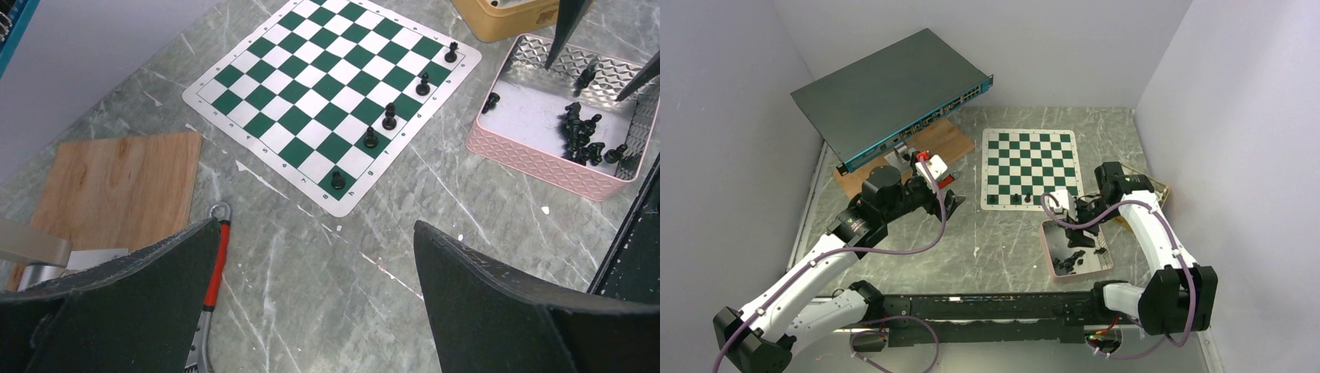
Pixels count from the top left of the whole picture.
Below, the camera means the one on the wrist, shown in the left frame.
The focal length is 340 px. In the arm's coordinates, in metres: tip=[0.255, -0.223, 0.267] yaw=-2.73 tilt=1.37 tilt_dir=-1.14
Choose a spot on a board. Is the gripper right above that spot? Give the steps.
Board: at (304, 86)
Spot straight below the gripper: (349, 309)
Offset right in the image ≈ -0.063 m
Offset up in the image ≈ 0.320 m
Image right, in the arm's axes = (cos(yaw), sin(yaw)) = (cos(-2.73), sin(-2.73)) = (-0.916, -0.400)
Image up, in the arm's axes = (-sin(yaw), cos(yaw)) = (0.400, -0.916)
Move = offset right × image right + offset up × image up = -0.063 × (-0.916, -0.400) + 0.320 × (0.400, -0.916) = (0.186, -0.268) m
New position = tip + move = (0.255, -0.223) + (0.186, -0.268) = (0.441, -0.491) m
Distance to move = √(0.186² + (-0.268)²) = 0.326 m
Lined up (within 0.02 m)? 0.326 ≥ 0.02, so no
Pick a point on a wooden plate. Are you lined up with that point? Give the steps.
Wooden plate: at (116, 187)
Spot straight below the gripper: (349, 309)
Offset right in the image ≈ -0.317 m
Offset up in the image ≈ 0.158 m
Image right, in the arm's axes = (cos(yaw), sin(yaw)) = (cos(-2.73), sin(-2.73)) = (-0.916, -0.400)
Image up, in the arm's axes = (-sin(yaw), cos(yaw)) = (0.400, -0.916)
Move = offset right × image right + offset up × image up = -0.317 × (-0.916, -0.400) + 0.158 × (0.400, -0.916) = (0.354, -0.018) m
New position = tip + move = (0.255, -0.223) + (0.354, -0.018) = (0.609, -0.241) m
Distance to move = √(0.354² + (-0.018)²) = 0.354 m
Lined up (within 0.02 m)? 0.354 ≥ 0.02, so no
